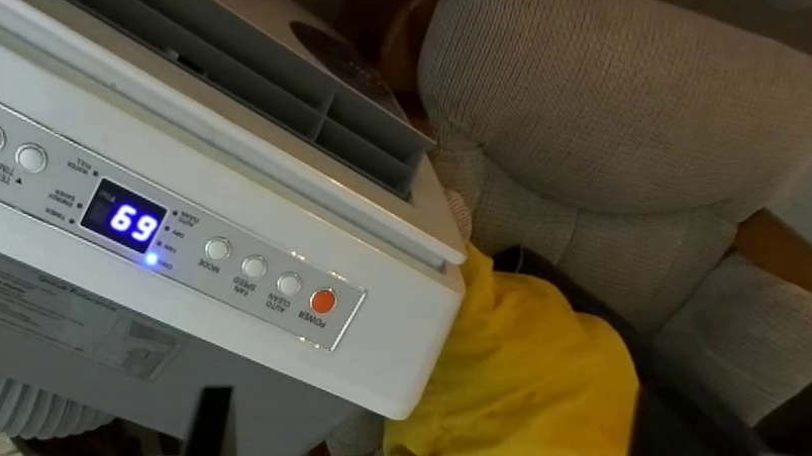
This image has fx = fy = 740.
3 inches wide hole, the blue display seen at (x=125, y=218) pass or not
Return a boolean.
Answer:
true
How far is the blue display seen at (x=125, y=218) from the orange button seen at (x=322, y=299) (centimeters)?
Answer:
roughly 13.3 centimeters
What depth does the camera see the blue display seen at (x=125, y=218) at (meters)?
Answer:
roughly 0.423 meters
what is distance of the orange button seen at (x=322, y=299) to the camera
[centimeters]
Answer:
roughly 47.5 centimeters
